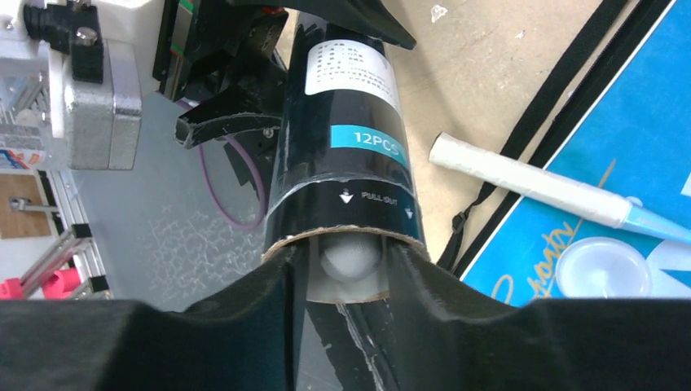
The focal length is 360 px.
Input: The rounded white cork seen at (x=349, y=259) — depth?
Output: 136 millimetres
